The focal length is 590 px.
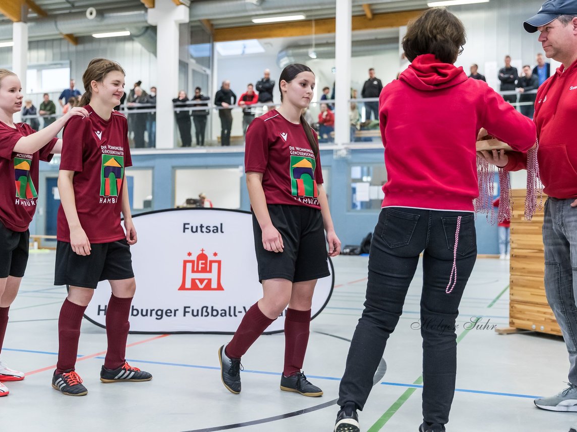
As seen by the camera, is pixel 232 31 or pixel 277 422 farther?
pixel 232 31

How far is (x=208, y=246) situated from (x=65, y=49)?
20.6 metres

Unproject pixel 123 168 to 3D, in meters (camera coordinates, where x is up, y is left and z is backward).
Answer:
(0.26, 0.90, -3.24)

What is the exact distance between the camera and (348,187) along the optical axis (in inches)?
664

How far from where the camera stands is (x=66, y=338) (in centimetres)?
300

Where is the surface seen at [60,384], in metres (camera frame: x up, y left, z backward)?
(-0.84, 1.13, -2.94)

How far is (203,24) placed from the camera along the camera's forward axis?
2012 cm

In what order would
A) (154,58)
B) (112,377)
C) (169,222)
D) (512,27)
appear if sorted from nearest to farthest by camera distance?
(112,377)
(169,222)
(512,27)
(154,58)

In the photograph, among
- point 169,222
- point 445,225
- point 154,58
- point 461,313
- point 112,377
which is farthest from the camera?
point 154,58

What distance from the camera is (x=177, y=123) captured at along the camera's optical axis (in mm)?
18388

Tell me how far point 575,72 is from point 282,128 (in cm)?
134

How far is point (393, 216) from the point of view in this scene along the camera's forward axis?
7.07 ft

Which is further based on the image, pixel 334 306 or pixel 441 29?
pixel 334 306

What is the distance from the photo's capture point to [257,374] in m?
3.37

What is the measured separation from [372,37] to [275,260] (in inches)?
727

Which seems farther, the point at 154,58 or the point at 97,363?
the point at 154,58

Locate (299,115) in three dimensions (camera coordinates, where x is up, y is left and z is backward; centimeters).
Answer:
(52, -6, -308)

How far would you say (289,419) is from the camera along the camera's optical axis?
8.32 ft

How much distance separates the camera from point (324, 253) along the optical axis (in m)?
3.03

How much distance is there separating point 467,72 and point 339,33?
4162 millimetres

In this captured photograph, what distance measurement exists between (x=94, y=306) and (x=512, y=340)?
3152 mm

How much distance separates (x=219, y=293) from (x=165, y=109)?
14748 millimetres

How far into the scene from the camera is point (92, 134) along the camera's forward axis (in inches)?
118
